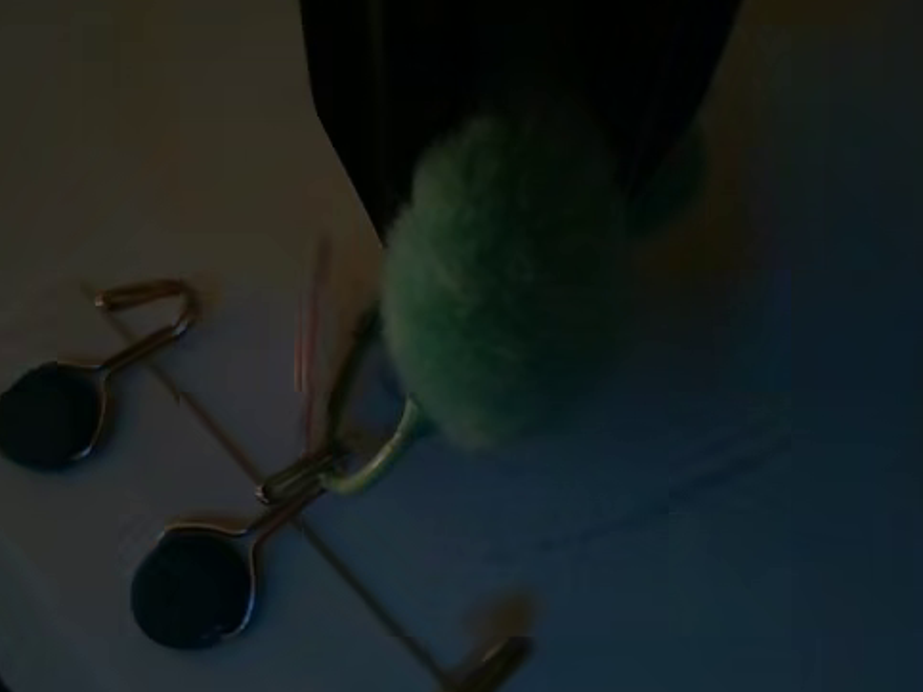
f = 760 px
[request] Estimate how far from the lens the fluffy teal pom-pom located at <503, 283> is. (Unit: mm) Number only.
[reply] 68
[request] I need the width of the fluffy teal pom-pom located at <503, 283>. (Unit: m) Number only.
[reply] 0.023
